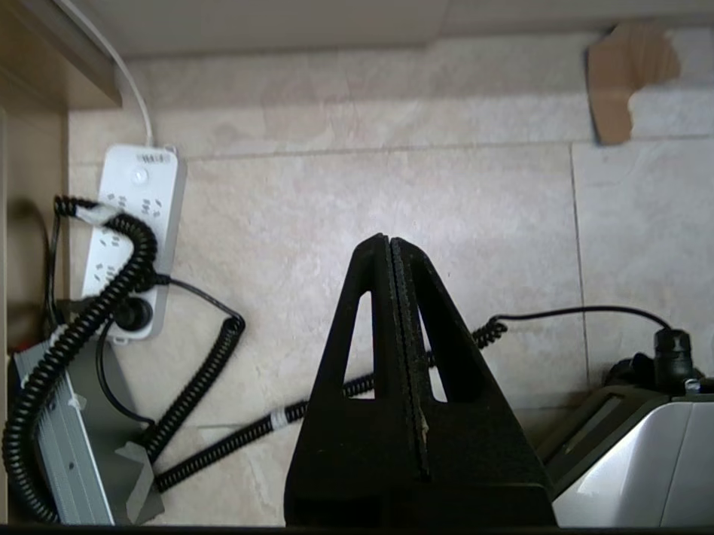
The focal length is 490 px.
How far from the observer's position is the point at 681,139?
0.641 metres

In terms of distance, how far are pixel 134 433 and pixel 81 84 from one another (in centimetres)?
40.7

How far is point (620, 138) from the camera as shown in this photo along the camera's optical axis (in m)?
0.633

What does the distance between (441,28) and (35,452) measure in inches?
25.33

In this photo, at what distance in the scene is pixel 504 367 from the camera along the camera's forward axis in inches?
24.22

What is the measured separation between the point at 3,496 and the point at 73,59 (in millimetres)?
460

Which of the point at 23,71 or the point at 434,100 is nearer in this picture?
the point at 23,71

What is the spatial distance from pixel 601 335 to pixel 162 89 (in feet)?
2.090

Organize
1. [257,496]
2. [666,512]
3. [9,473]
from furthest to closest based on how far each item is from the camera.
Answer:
[257,496], [9,473], [666,512]

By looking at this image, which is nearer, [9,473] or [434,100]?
[9,473]

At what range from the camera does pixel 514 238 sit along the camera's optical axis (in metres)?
0.626

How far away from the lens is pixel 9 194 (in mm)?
516

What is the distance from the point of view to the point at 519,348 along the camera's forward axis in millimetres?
616

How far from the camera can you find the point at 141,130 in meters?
0.620

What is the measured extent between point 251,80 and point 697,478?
611mm

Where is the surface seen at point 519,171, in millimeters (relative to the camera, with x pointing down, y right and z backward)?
(-123, 205, -632)

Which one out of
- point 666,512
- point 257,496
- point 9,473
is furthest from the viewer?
point 257,496

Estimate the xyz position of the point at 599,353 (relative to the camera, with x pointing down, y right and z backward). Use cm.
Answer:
(10.7, 30.3, -61.9)

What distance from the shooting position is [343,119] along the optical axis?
2.064ft

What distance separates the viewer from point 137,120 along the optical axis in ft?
2.039

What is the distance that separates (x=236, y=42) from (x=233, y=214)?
20.5 cm

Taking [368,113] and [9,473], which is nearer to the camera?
[9,473]

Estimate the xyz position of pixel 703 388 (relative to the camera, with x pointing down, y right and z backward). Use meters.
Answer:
(0.096, 0.273, -0.390)
